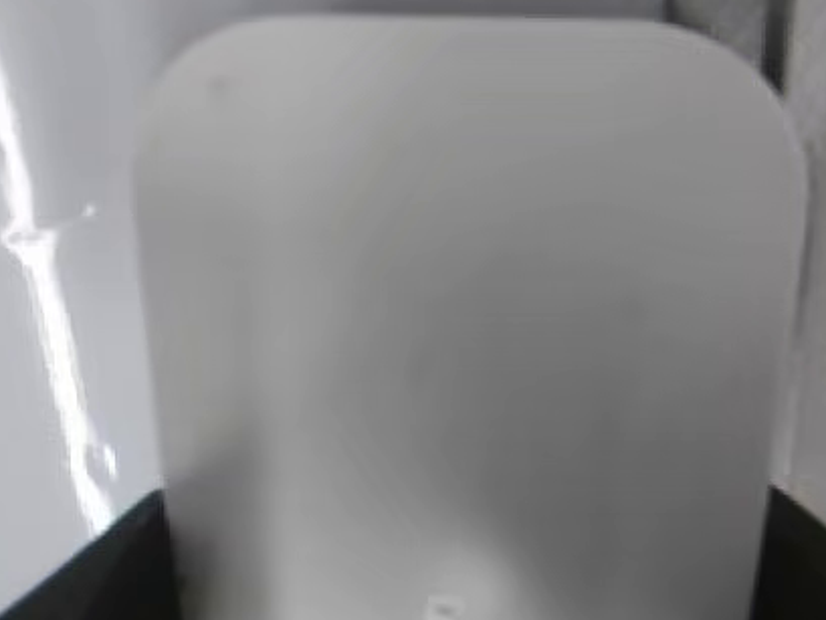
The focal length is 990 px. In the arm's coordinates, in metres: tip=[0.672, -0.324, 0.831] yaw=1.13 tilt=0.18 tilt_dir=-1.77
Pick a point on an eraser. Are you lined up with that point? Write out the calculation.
Eraser: at (471, 419)
Where the gripper would land: (455, 548)
Offset right in the picture: about 0.003 m
Offset up in the picture: about 0.025 m
Picture right, in the arm's axes = (cos(yaw), sin(yaw)) = (cos(1.13), sin(1.13)) = (0.427, 0.904)
Picture up, in the arm's axes = (-sin(yaw), cos(yaw)) = (-0.904, 0.427)
Move = offset right * picture right + offset up * picture up = 0.003 * (0.427, 0.904) + 0.025 * (-0.904, 0.427) = (-0.021, 0.013) m
New position = tip + move = (0.672, -0.324) + (-0.021, 0.013) = (0.651, -0.311) m
Length of the move = sqrt((-0.021)^2 + 0.013^2) = 0.025 m
Lined up (within 0.02 m)? 0.025 >= 0.02, so no
